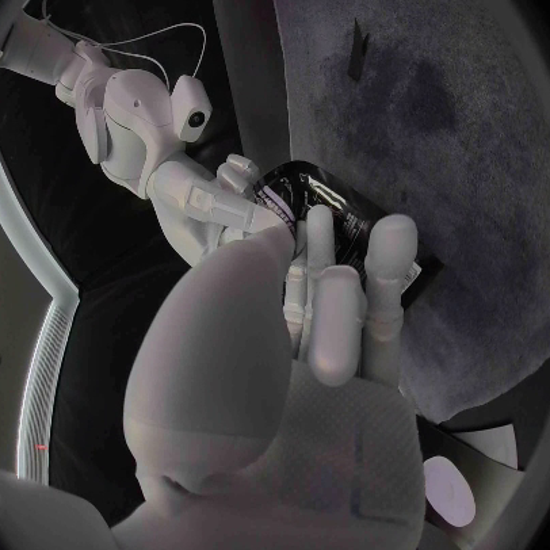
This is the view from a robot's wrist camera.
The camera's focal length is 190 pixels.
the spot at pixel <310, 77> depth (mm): 145
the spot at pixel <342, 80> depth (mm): 115
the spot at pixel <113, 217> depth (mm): 836
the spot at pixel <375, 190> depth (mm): 135
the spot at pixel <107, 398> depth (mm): 601
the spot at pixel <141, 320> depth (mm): 856
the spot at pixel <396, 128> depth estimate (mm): 94
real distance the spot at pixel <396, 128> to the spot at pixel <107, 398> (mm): 1198
